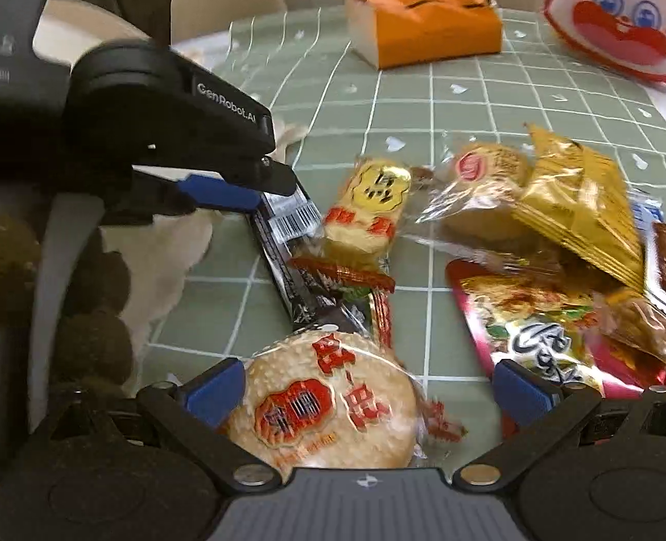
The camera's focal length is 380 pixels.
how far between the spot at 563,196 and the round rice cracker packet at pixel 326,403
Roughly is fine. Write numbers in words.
fifteen centimetres
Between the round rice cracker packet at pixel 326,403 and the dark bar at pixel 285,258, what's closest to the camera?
the round rice cracker packet
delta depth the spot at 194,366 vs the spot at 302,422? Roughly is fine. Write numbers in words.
five centimetres
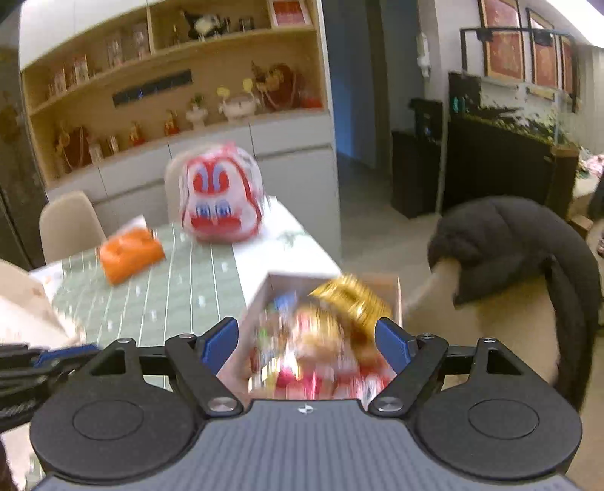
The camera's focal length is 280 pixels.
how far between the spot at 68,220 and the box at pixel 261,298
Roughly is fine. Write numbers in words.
one hundred thirty-six centimetres
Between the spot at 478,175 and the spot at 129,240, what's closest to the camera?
the spot at 129,240
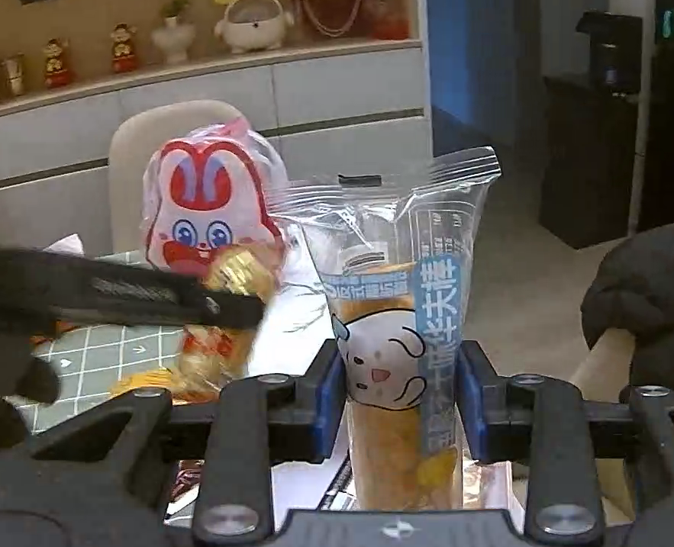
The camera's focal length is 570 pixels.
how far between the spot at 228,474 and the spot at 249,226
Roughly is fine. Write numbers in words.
sixty-five centimetres
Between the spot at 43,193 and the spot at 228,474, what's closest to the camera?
the spot at 228,474
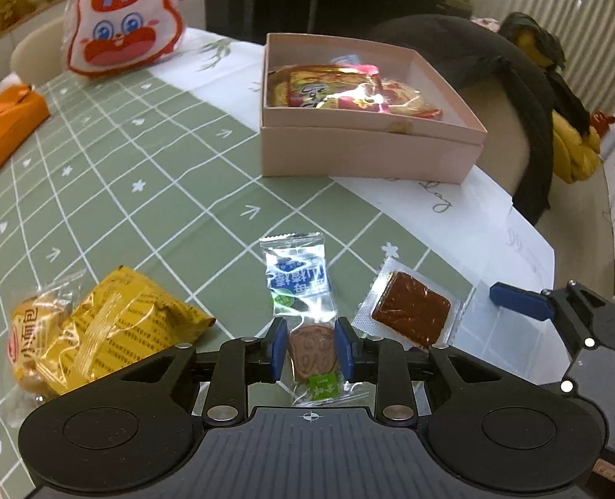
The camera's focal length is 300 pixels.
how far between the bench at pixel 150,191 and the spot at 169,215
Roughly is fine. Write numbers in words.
four centimetres
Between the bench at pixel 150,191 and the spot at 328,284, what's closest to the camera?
the spot at 328,284
